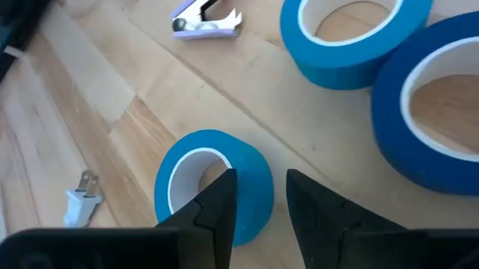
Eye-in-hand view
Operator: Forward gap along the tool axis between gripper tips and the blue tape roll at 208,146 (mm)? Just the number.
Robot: 16
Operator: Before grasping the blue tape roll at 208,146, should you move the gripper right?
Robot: no
